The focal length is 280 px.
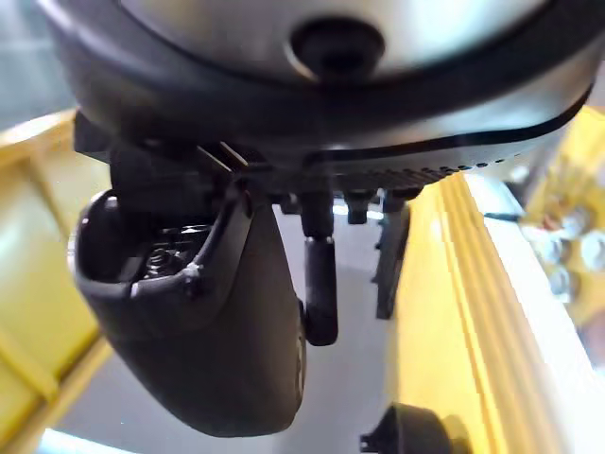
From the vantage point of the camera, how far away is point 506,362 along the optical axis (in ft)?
0.545

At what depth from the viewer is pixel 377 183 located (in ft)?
0.237

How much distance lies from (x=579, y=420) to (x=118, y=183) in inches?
11.56

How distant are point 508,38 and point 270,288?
0.067 metres

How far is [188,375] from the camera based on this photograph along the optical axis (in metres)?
0.060

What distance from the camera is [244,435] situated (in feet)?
0.271

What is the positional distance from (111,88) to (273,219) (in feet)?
0.144

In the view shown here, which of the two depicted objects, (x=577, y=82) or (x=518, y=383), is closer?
(x=577, y=82)

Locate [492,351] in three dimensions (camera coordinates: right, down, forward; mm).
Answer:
(110, 71, 170)

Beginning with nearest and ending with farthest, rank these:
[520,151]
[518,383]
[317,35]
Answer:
[317,35], [520,151], [518,383]

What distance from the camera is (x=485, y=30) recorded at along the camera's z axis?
0.041m

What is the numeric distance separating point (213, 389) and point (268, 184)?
0.159 ft

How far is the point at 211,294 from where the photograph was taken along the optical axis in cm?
5.3

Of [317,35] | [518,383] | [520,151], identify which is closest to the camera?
[317,35]

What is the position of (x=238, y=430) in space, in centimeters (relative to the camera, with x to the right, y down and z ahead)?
(-1.9, 5.5, 8.0)

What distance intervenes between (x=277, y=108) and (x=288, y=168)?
0.016 meters

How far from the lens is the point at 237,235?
2.38 inches

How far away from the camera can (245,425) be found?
78 millimetres

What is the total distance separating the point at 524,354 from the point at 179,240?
209 mm

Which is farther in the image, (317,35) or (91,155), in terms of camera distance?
(91,155)

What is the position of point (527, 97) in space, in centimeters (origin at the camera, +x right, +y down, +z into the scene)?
(3.7, -2.3, 4.8)

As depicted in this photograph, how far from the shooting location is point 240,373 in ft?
0.219

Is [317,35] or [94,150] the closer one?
[317,35]
